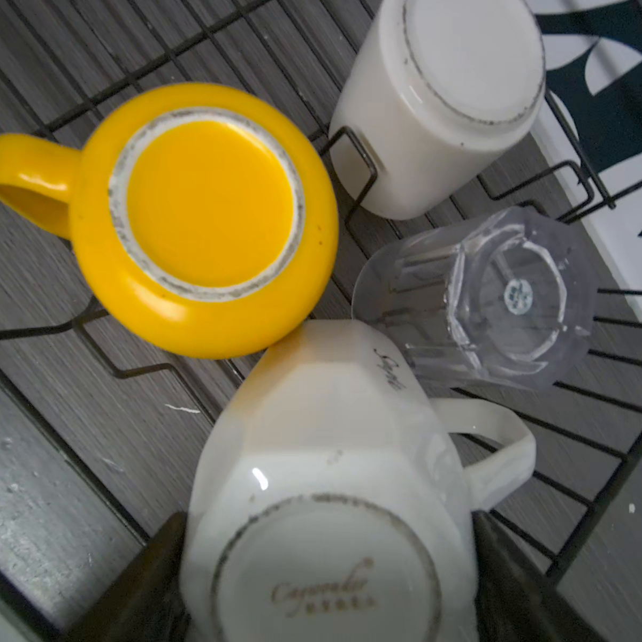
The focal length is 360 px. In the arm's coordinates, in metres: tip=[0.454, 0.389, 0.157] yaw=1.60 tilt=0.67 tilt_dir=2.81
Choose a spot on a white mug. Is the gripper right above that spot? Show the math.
White mug: pixel (330, 547)
Going straight down, the gripper lands at: (333, 528)
Offset right in the image ≈ -0.009 m
Offset up in the image ≈ 0.008 m, after correcting for the viewing angle (in raw pixels, the point is below the landing spot)
Image right, in the arm's axes = (cos(yaw), sin(yaw)) = (cos(1.60), sin(1.60)) = (-0.029, 1.000)
Image up, in the arm's axes = (-sin(yaw), cos(yaw)) = (-1.000, -0.029)
Move = offset right · image right + offset up · image up = -0.009 · (-0.029, 1.000) + 0.008 · (-1.000, -0.029) = (-0.008, -0.009) m
Goal = tip + move = (0.454, 0.389) + (-0.008, -0.009) = (0.446, 0.380) m
Length of the move = √((-0.008)² + (-0.009)²) = 0.012 m
Lined up (within 0.02 m)? 0.012 < 0.02, so yes
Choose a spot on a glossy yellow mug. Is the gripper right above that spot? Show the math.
Glossy yellow mug: pixel (191, 204)
Going straight down, the gripper lands at: (333, 528)
Offset right in the image ≈ -0.040 m
Offset up in the image ≈ 0.078 m
Image right, in the arm's axes = (cos(yaw), sin(yaw)) = (cos(1.60), sin(1.60)) = (-0.029, 1.000)
Image up, in the arm's axes = (-sin(yaw), cos(yaw)) = (-1.000, -0.029)
Move = offset right · image right + offset up · image up = -0.040 · (-0.029, 1.000) + 0.078 · (-1.000, -0.029) = (-0.077, -0.042) m
Goal = tip + move = (0.454, 0.389) + (-0.077, -0.042) = (0.377, 0.347) m
Length of the move = √((-0.077)² + (-0.042)²) = 0.088 m
Lined up (within 0.02 m)? 0.088 ≥ 0.02, so no
